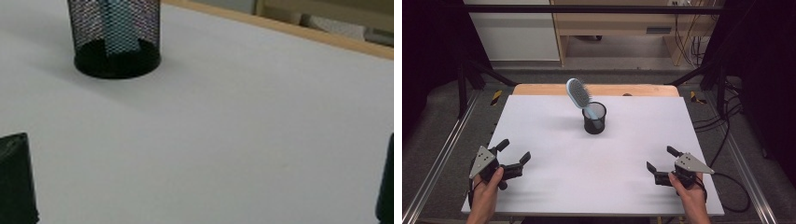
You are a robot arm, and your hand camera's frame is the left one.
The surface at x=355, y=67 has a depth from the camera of 37.3cm.
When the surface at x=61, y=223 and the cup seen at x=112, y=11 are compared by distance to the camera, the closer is the surface at x=61, y=223.
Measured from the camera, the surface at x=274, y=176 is 23.4cm away.
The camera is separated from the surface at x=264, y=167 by 24.1cm.
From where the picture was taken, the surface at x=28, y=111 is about 27.9cm away.
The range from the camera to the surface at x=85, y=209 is 20.1cm.
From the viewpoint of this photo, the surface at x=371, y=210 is 21.4cm away.
